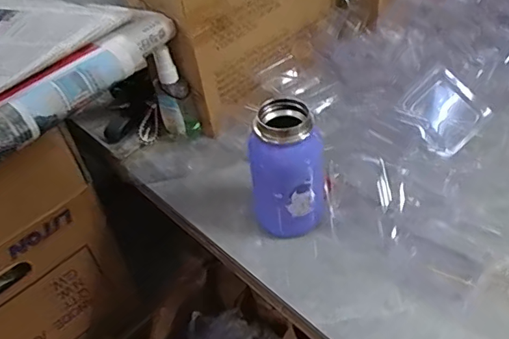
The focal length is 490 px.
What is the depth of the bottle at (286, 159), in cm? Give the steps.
Edges: (282, 98), (291, 238)
Physical size ~ 14.3 cm
Size in the image = sqrt((291 - 282)**2 + (238 - 98)**2) = 140 px
Depth = focal length * physical size / size in the image = 490 * 14.3 / 140 = 50.0 cm
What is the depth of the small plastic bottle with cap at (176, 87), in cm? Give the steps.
Edges: (158, 47), (187, 136)
Physical size ~ 11.7 cm
Size in the image = sqrt((187 - 158)**2 + (136 - 47)**2) = 94 px
Depth = focal length * physical size / size in the image = 490 * 11.7 / 94 = 61.0 cm
